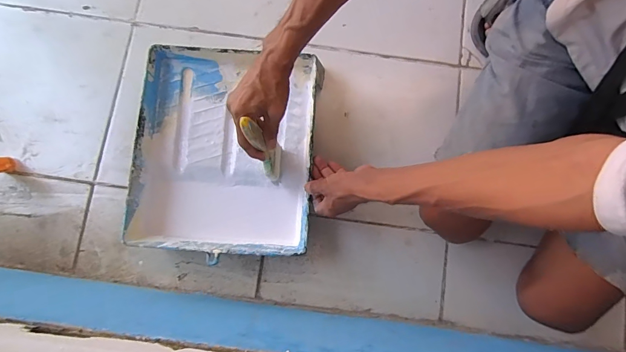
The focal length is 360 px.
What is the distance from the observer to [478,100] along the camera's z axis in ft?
1.653

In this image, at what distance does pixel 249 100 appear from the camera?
44.9 cm

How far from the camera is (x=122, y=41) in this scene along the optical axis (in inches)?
27.25

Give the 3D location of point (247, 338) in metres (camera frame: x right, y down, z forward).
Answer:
(-0.077, 0.190, 0.415)

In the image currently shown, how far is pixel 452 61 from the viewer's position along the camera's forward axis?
689mm

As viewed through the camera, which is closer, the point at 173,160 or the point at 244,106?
the point at 244,106

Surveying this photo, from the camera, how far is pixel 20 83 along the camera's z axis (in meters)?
0.674

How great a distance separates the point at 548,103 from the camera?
0.457 meters

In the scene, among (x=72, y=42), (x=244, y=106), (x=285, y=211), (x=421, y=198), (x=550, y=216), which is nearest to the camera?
(x=550, y=216)

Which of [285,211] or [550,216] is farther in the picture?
[285,211]

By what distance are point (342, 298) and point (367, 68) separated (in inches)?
16.81

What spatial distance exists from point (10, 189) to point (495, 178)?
78.2cm

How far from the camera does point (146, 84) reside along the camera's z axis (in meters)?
0.605

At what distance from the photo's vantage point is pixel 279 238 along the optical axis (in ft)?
2.013

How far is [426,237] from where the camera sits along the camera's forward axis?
2.072 feet

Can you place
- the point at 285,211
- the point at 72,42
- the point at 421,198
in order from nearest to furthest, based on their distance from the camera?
1. the point at 421,198
2. the point at 285,211
3. the point at 72,42

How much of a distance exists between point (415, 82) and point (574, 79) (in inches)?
11.08

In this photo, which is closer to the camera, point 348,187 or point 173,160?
point 348,187

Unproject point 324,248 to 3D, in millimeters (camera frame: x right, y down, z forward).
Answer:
(20, 127, 625)

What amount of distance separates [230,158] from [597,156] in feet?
1.675

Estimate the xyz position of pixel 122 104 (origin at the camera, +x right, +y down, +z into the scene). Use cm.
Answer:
(-35.6, -13.3, 66.5)

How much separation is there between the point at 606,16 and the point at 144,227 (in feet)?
2.237

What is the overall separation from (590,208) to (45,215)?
0.779 m
